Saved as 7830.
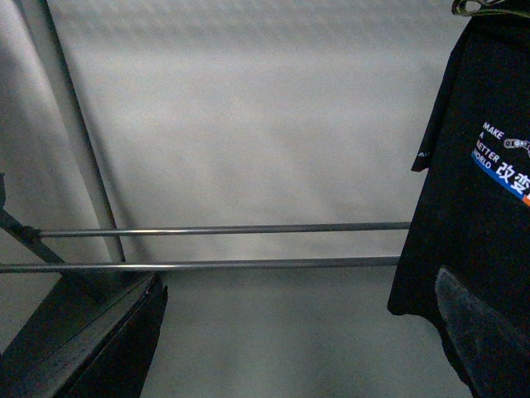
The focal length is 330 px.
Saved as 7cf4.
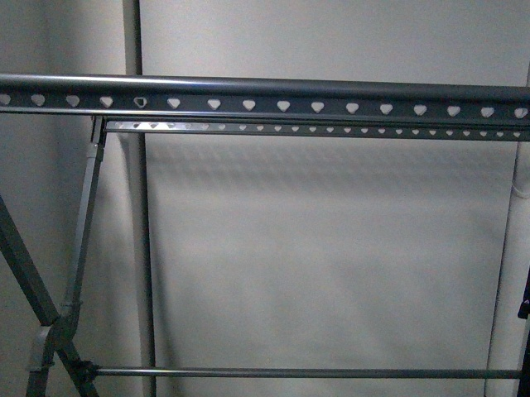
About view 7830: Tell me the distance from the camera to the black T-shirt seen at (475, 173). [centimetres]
63.7
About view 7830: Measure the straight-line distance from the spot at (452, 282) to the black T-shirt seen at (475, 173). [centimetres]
65.8
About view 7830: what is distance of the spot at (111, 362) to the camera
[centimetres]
7.2
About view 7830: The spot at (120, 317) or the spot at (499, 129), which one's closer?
spot at (120, 317)
